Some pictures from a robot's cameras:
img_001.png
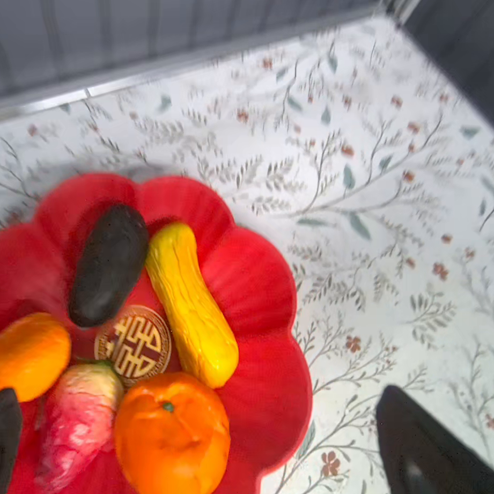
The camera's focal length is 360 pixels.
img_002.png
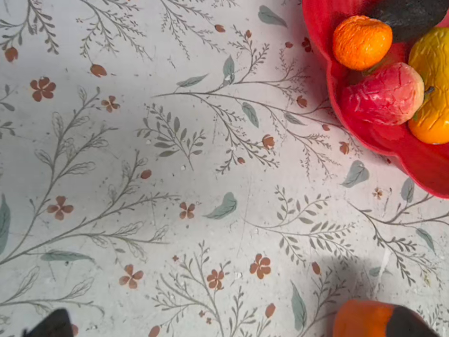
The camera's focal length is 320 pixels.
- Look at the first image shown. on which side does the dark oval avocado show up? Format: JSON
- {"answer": "left"}
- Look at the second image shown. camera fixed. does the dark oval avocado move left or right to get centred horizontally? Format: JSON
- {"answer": "left"}
